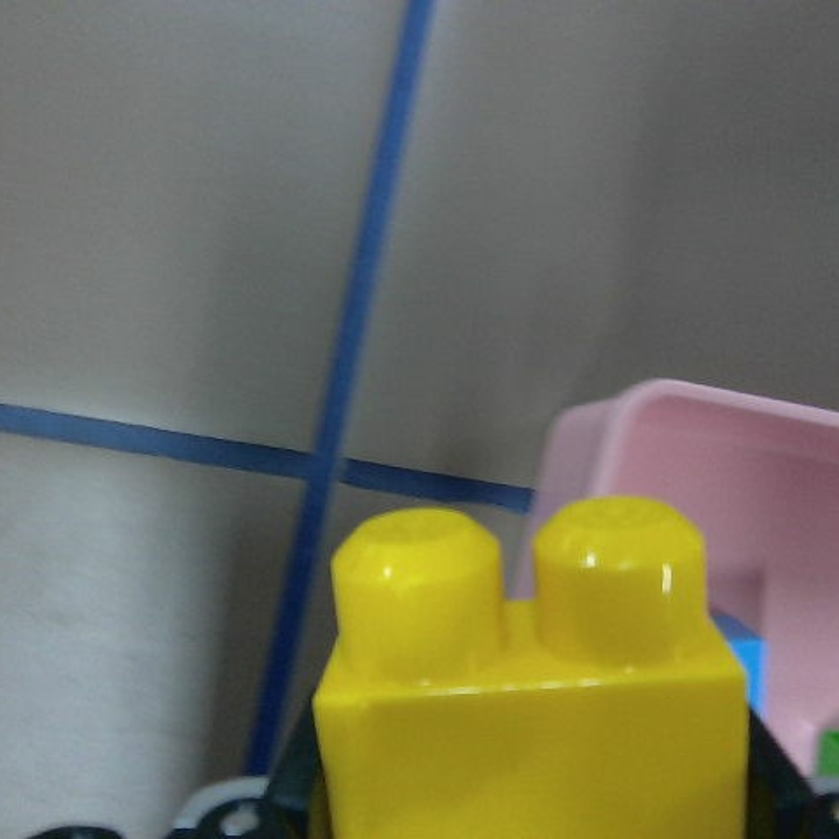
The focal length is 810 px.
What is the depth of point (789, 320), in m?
0.315
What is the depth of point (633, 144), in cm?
30.3
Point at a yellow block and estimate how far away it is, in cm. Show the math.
Location: (579, 712)
Opposite edges: (327, 668), (740, 668)
Size in the image = 740 - 327 = 413 px
True size: about 6.0 cm
Distance from the camera = focal length * true size / size in the image = 810 * 6.0 / 413 = 11.8 cm
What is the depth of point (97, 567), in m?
0.292
